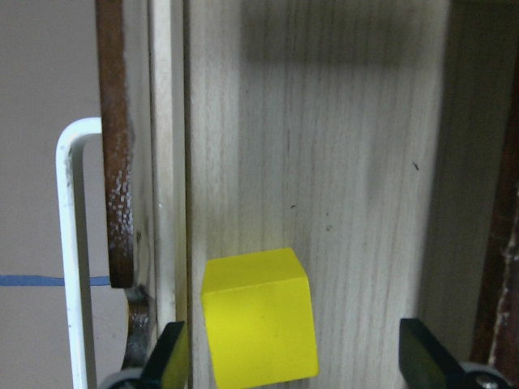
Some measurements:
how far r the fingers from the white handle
4.9 inches

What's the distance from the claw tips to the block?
0.7 inches

